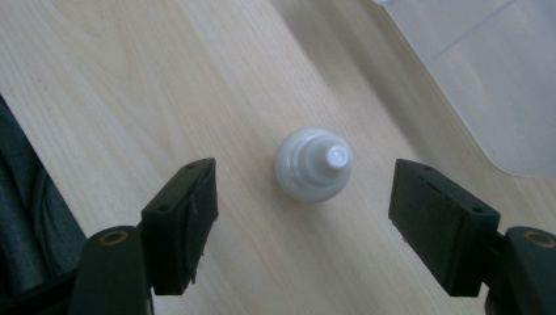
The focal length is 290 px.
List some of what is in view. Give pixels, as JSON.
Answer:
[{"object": "small white bottle", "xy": [312, 163]}]

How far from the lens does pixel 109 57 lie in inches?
6.21

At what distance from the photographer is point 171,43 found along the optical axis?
0.160 m

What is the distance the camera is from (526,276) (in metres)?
0.055

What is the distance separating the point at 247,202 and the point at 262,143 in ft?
0.111

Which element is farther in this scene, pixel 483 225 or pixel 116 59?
pixel 116 59

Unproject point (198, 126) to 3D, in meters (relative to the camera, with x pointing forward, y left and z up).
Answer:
(0.158, 0.044, 0.017)

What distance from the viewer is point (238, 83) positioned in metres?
0.161

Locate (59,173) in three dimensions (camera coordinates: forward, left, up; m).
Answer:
(0.152, 0.117, -0.009)

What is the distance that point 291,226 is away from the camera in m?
0.159

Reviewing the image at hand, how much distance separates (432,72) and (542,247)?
0.441ft

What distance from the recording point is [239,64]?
162 millimetres

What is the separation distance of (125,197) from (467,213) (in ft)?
0.506

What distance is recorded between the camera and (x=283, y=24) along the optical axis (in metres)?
0.165

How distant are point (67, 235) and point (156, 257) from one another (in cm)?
20.4

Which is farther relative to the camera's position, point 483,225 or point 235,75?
point 235,75

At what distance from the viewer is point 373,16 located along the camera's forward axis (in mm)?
170
